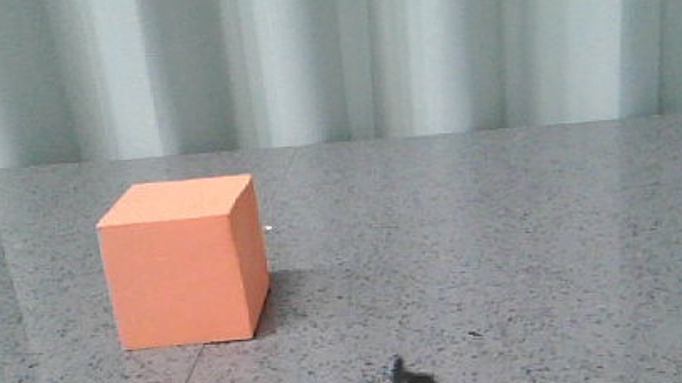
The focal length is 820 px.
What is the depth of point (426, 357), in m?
0.348
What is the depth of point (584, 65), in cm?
70.2
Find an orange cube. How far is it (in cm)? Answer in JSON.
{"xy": [187, 260], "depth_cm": 36.7}
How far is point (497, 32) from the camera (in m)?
0.715
